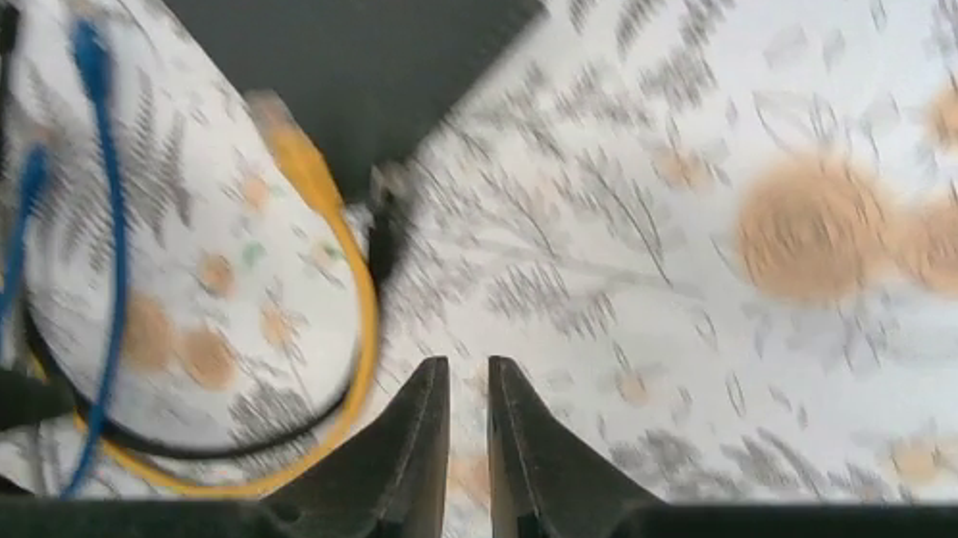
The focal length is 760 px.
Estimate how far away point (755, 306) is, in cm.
24.2
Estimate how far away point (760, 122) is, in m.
0.234
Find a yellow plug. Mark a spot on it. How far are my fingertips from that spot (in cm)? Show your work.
Where the fingertips would meet: at (466, 377), depth ≈ 14.9 cm
Yellow plug: at (301, 160), depth ≈ 27.3 cm
Ahead = object depth - fingertip depth = 27.3 - 14.9 = 12.4 cm
Right of the fingertips ≈ -6.1 cm
Down from the fingertips ≈ -6.2 cm
Distance = √(ahead² + right² + down²) = √(12.4² + (-6.1)² + (-6.2)²) = 15.1 cm
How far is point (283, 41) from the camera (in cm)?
26.9
